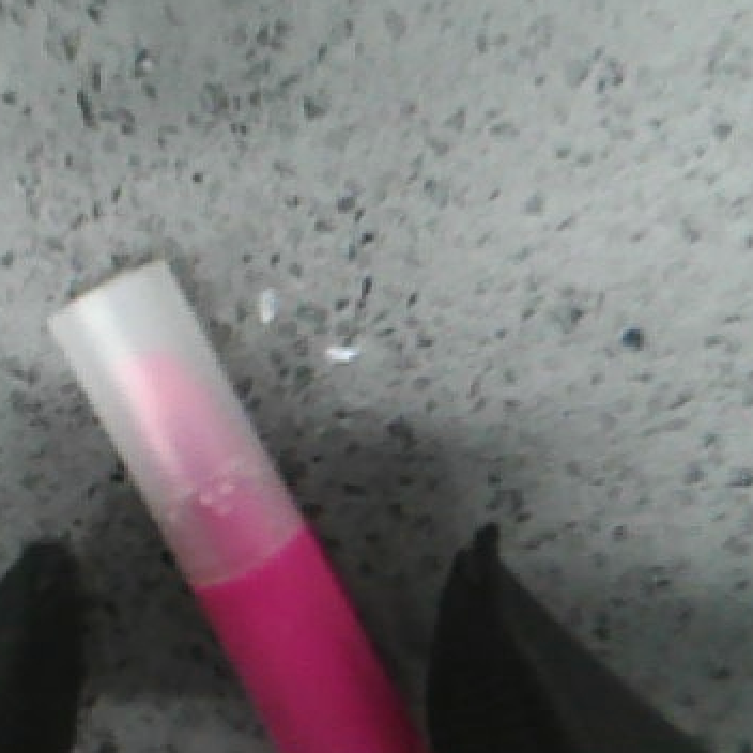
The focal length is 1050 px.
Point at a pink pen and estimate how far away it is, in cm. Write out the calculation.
Pixel: (146, 366)
Edges: (210, 621), (327, 559)
Span in the image = √((327 - 210)² + (621 - 559)²) = 132 px
Real span ≈ 1.5 cm
Depth = focal length · real span / span in the image = 1050 · 1.5 / 132 = 11.9 cm
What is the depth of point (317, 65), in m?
0.132
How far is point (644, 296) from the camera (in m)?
0.135
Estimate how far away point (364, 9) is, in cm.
13.3
